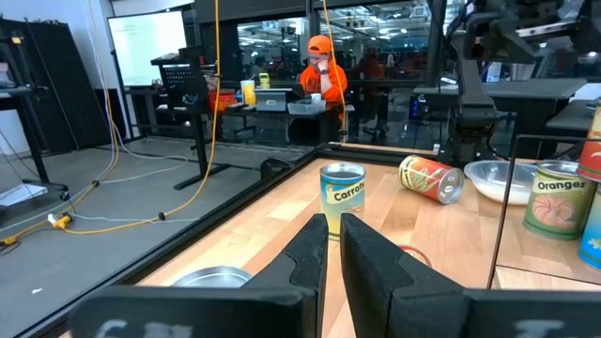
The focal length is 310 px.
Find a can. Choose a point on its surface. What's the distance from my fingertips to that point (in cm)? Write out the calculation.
Where the fingertips would meet: at (331, 225), depth ≈ 11.0 cm
Can: at (433, 178), depth ≈ 54.6 cm
Ahead = object depth - fingertip depth = 54.6 - 11.0 = 43.6 cm
Right of the fingertips ≈ 22.4 cm
Down from the fingertips ≈ -0.6 cm
Straight-line distance = √(ahead² + right² + down²) = √(43.6² + 22.4² + (-0.6)²) = 49.0 cm
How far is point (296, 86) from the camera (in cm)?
223.5
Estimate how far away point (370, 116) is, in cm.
347.7
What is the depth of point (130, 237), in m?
2.089
